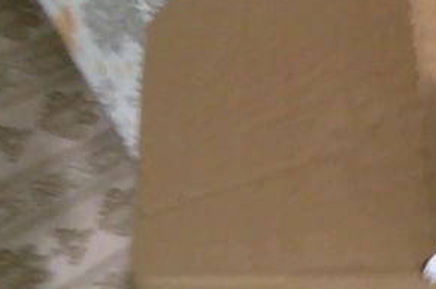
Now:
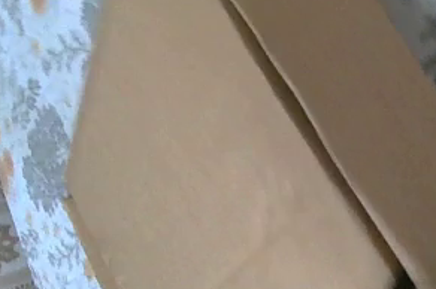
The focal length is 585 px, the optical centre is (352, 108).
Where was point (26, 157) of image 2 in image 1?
[84, 3]
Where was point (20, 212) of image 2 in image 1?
[90, 66]
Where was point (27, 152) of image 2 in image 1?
out of view
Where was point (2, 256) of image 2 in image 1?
[83, 121]
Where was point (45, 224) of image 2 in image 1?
[118, 67]
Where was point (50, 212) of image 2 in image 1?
[119, 51]
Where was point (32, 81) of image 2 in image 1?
out of view
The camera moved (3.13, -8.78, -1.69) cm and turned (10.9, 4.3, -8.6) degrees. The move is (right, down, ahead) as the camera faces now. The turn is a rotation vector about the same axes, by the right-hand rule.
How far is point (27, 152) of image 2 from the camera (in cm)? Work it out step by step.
Same point in image 1: out of view, so can't triangulate
Estimated depth ≈ 57.9 cm
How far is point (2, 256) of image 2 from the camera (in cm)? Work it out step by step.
Same point in image 1: (83, 121)
Lens distortion: too large to triangulate
Estimated depth ≈ 71.1 cm
